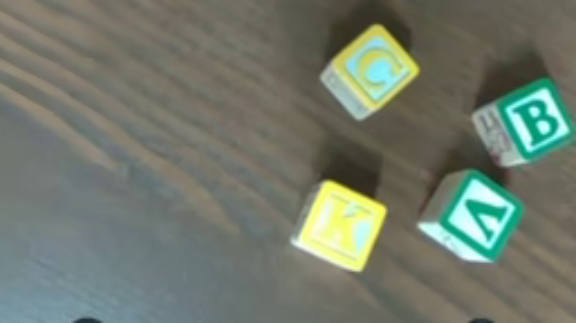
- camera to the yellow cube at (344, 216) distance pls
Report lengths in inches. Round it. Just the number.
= 12
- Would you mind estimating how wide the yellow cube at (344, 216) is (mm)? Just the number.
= 33
